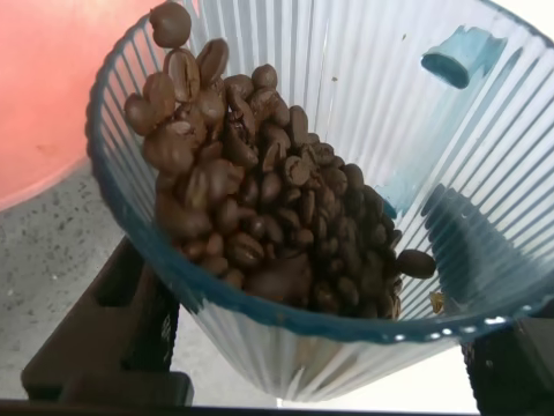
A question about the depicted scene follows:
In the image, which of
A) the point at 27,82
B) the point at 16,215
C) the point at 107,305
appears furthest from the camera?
the point at 16,215

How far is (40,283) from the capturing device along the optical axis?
18.5cm

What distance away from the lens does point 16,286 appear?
0.173 m

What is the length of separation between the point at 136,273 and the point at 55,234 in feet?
0.413

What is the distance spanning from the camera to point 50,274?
7.41 inches

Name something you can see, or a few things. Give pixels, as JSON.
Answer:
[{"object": "beans", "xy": [248, 220]}]

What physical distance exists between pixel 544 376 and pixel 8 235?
0.194 meters

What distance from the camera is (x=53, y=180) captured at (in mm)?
98

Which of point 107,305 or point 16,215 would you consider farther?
point 16,215

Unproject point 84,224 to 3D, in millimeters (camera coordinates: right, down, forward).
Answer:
(-103, 9, 202)

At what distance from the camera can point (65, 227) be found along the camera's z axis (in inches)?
7.49

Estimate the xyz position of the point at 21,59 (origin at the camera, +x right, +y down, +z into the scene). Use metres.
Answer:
(-0.081, -0.047, 0.119)

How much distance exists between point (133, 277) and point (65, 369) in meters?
0.025

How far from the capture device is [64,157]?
10.3 cm

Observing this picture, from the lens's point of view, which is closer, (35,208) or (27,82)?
(27,82)

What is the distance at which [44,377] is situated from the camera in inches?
2.49

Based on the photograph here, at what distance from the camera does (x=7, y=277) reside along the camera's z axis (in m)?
0.168
